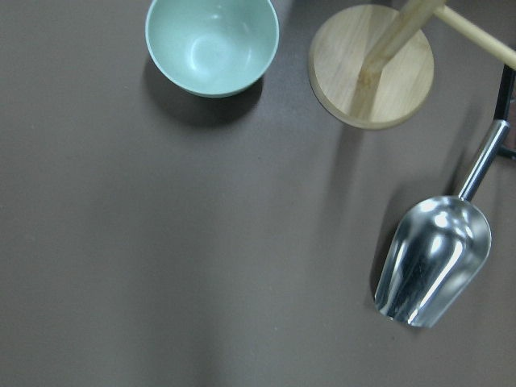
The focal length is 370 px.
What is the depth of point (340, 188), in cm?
42.6
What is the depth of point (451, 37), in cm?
45.2
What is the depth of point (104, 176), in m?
0.409
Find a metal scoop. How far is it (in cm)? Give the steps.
Position in the image: (441, 242)
Opposite edges: (424, 200), (488, 254)
Span in the image = √((488 - 424)² + (254 - 200)²) = 84 px
Actual span ≈ 8.8 cm
Distance = focal length · actual span / span in the image = 370 · 8.8 / 84 = 38.8 cm
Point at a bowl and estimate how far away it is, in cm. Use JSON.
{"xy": [214, 47], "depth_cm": 41.8}
